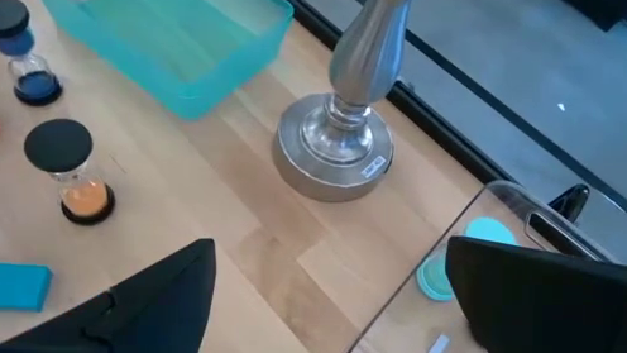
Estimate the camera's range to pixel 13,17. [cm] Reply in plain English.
Pixel 13,17 sits about 35.6 centimetres away.
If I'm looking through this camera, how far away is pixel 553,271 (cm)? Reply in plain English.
Around 7.5 centimetres.
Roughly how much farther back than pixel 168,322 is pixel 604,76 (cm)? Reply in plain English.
The gap is 204.1 centimetres.
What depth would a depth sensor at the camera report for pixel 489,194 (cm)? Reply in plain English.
I'd estimate 48.9 centimetres.
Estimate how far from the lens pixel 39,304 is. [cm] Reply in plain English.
It's roughly 32.0 centimetres from the lens.
